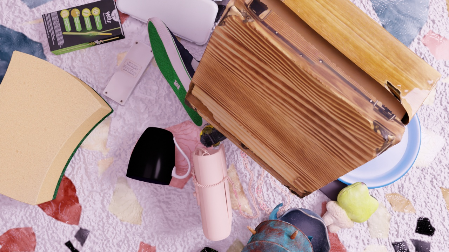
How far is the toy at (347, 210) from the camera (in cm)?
63.9
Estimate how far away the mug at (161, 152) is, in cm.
62.3
